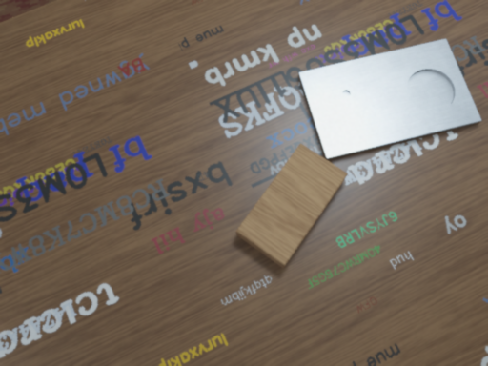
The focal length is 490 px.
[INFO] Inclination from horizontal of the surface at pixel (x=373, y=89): 0°
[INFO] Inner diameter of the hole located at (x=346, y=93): 0.7 centimeters
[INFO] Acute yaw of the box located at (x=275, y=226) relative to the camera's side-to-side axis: 54°
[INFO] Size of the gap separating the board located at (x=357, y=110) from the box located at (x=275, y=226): 0.4 centimeters
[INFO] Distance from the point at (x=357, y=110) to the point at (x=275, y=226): 13.3 centimeters
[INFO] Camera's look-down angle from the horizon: 73°
